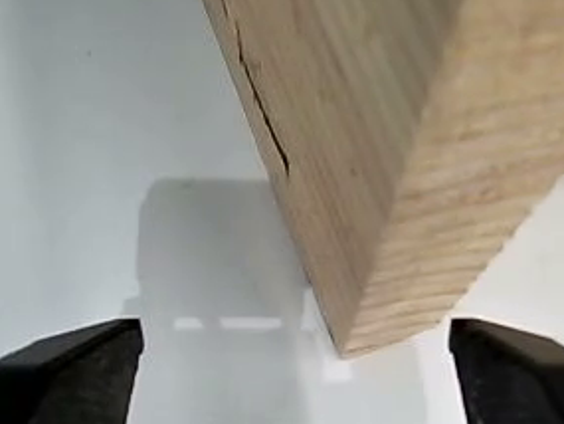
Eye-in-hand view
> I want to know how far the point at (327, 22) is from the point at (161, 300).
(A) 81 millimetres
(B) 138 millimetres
A
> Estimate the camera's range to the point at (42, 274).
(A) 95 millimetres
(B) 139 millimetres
B
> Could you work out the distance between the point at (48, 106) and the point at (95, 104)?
11 millimetres
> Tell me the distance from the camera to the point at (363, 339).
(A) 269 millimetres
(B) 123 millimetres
B
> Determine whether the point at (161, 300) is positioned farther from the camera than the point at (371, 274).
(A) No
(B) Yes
B
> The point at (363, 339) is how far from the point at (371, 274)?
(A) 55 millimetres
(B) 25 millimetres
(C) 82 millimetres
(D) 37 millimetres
D
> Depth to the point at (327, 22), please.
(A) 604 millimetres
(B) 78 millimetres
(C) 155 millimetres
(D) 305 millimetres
B
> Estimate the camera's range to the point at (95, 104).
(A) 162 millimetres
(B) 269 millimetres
A
